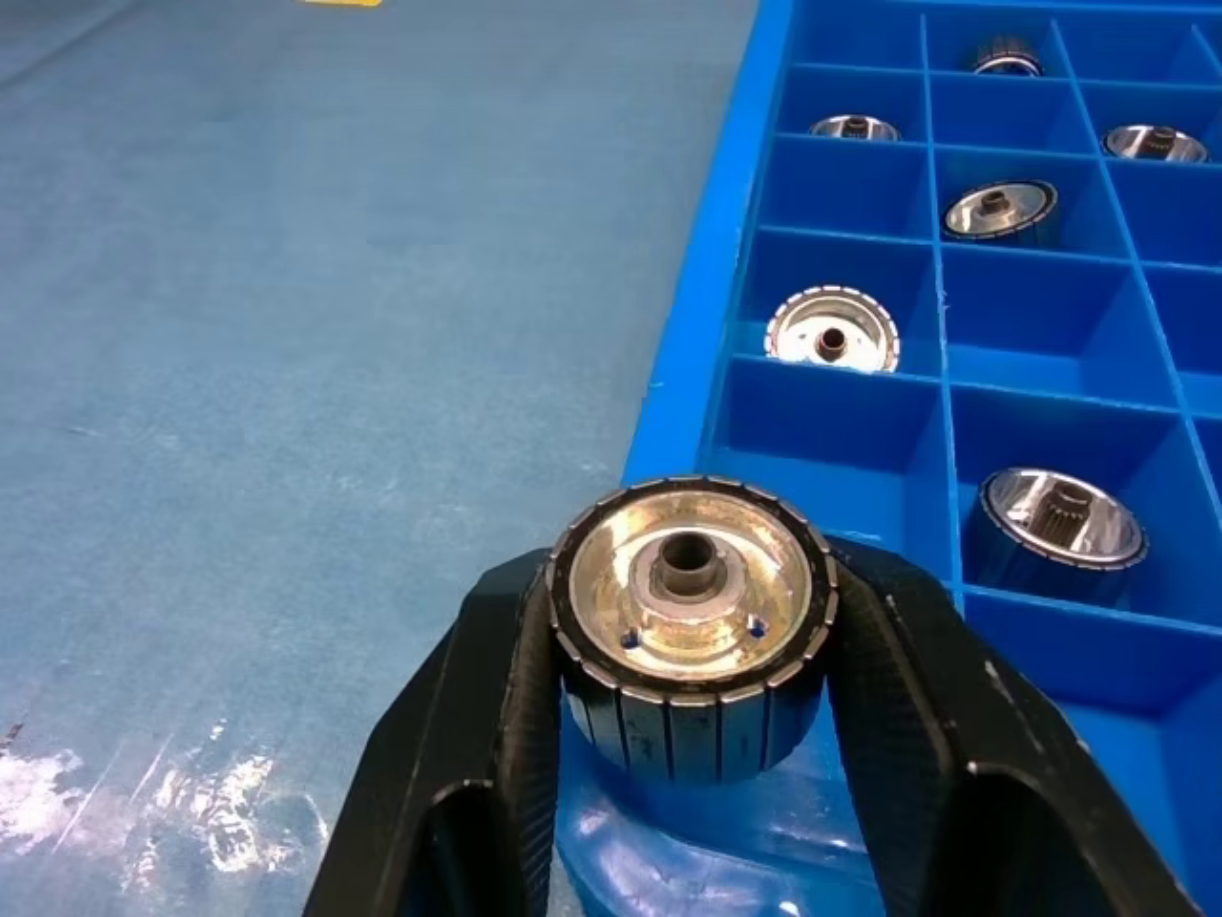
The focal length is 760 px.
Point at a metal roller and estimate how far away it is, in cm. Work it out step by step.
Pixel: (694, 583)
Edges: (691, 478), (691, 780)
Span in pixels = 780 − 478 = 302 px
Real span ≈ 3.9 cm
Depth = focal length × real span ÷ span in pixels = 760 × 3.9 ÷ 302 = 9.8 cm
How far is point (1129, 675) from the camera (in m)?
0.146
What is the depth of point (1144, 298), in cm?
19.2
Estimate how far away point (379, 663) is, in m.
0.179
